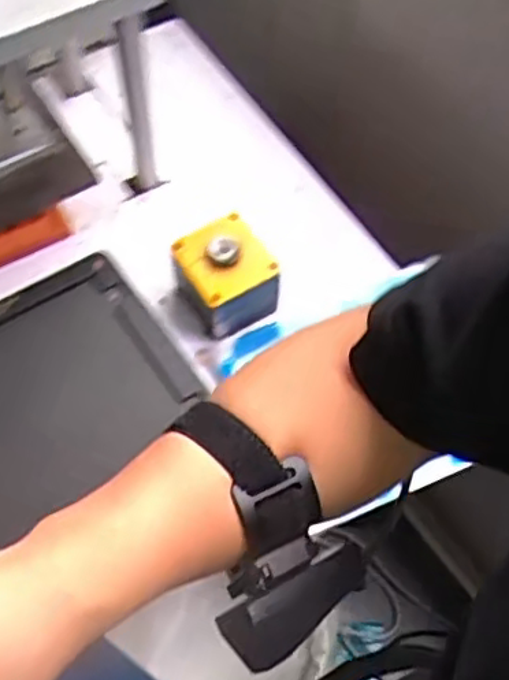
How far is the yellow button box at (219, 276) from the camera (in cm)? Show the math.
Edge pixels: (200, 227), (252, 325)
Real span: about 9.8 cm
Span in pixels = sqrt((252 - 200)^2 + (325 - 227)^2) = 111 px
Focal length: about 780 px
Distance from the camera = focal length * real span / span in pixels = 780 * 9.8 / 111 = 68.9 cm
